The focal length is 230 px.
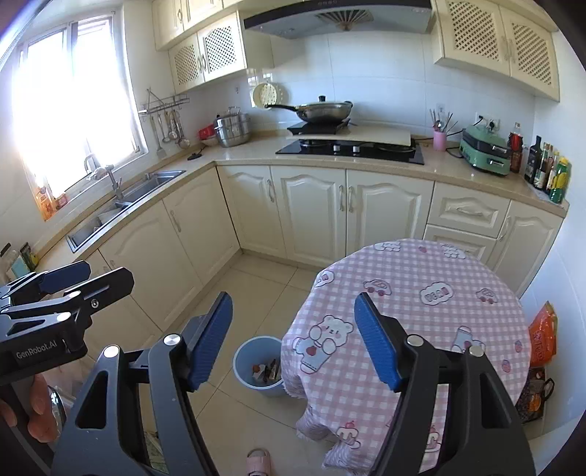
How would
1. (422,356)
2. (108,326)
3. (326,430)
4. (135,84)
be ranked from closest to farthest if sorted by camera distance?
(422,356) < (326,430) < (108,326) < (135,84)

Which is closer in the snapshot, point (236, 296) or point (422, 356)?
point (422, 356)

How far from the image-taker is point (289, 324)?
1.213 meters

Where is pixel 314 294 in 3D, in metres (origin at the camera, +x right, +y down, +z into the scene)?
(0.049, 0.128, 0.497)

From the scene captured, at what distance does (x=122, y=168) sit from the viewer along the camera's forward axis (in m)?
1.184

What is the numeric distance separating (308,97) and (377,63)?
0.535 meters

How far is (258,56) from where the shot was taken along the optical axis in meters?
1.107

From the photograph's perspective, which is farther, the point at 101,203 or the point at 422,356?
the point at 101,203

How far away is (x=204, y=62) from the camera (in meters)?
1.125

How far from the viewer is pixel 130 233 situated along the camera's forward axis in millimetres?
861

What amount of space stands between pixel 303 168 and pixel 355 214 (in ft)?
1.113

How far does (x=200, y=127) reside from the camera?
1684mm

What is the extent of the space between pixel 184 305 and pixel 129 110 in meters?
1.461

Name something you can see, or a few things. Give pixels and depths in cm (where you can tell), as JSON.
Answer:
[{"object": "pink checked cartoon-print cloth", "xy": [410, 304], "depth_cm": 43.4}, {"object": "orange snack packet", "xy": [541, 336]}]

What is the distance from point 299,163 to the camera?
41.49 inches

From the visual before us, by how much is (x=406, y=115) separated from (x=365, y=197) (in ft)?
2.269

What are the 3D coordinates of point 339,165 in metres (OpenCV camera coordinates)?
(0.210, -0.327, 0.967)

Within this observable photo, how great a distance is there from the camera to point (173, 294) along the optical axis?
3.845ft
